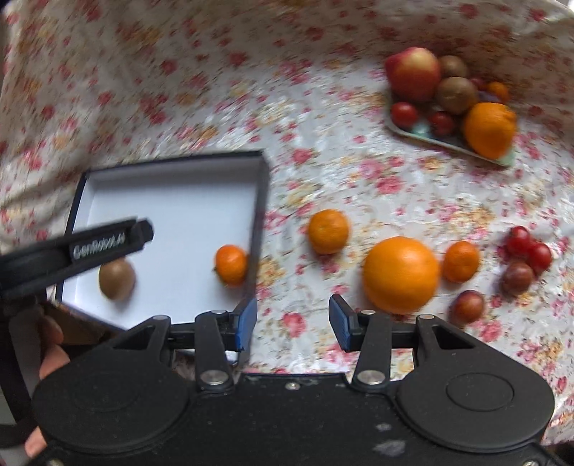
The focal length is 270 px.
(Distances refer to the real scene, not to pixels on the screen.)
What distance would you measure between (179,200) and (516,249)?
1.320 ft

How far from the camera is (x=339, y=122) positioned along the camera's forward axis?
31.3cm

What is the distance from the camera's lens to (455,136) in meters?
0.275

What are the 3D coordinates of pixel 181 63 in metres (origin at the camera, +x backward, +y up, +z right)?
(-0.322, 0.264, -0.174)

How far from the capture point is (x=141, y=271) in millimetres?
302

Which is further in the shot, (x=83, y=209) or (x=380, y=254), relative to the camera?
(x=83, y=209)

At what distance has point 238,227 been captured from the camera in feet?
0.958

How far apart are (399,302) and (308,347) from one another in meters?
0.102

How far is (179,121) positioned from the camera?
1.217 ft

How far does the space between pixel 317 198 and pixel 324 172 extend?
3.4cm

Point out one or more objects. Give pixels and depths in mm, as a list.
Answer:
- dark-rimmed box [260,186]: 261 mm
- small mandarin [231,264]: 241 mm
- floral cloth [323,172]: 297 mm
- kiwi [117,280]: 265 mm
- tray [448,142]: 276 mm

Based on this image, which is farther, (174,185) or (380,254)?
(174,185)

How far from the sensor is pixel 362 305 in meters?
0.250

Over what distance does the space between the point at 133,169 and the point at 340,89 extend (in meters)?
0.306

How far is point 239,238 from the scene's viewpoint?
288mm

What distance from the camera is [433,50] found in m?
0.273

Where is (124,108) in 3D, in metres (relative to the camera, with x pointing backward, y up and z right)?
(-0.338, 0.208, -0.279)

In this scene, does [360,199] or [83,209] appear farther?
[83,209]
